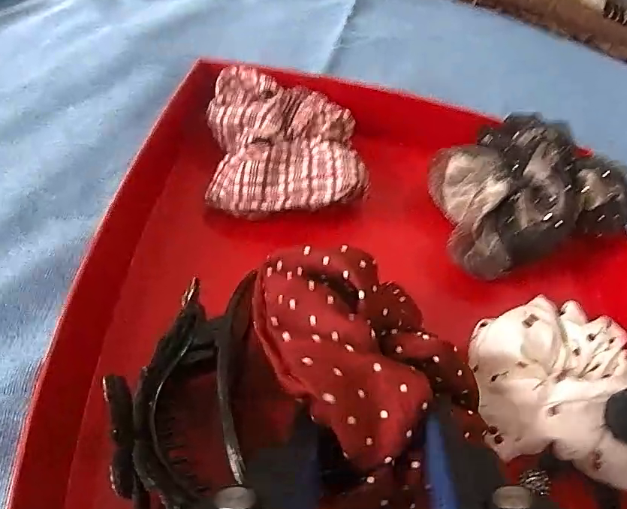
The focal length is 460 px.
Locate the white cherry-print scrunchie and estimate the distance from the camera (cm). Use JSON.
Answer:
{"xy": [552, 365], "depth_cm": 14.2}

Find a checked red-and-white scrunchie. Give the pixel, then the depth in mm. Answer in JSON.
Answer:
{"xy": [281, 148], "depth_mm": 196}

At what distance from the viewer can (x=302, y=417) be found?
0.338 ft

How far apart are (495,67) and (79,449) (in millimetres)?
391

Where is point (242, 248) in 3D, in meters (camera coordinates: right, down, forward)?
(-0.030, -0.003, 0.195)

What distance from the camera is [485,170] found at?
0.199 meters

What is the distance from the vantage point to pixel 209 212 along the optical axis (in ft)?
0.669

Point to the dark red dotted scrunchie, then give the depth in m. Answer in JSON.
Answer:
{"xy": [348, 343], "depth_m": 0.109}

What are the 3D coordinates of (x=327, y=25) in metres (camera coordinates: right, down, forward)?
(0.007, -0.189, 0.349)

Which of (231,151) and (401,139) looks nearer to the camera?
(231,151)

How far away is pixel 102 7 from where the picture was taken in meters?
0.341

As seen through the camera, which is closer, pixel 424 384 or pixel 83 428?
pixel 424 384

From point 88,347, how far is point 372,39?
0.311 m

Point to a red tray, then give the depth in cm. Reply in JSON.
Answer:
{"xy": [131, 268], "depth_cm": 18.0}

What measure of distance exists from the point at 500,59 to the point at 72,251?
1.205 feet

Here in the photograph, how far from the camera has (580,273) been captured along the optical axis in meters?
0.214

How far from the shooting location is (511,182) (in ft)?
0.618

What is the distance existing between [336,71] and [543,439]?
0.263 meters

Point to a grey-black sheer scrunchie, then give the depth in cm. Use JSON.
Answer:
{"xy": [529, 193], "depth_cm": 18.2}

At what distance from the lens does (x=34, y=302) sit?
0.167 meters

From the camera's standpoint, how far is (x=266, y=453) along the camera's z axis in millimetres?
95

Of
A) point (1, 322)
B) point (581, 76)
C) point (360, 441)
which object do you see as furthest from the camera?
point (581, 76)

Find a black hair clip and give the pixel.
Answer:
[146,414]
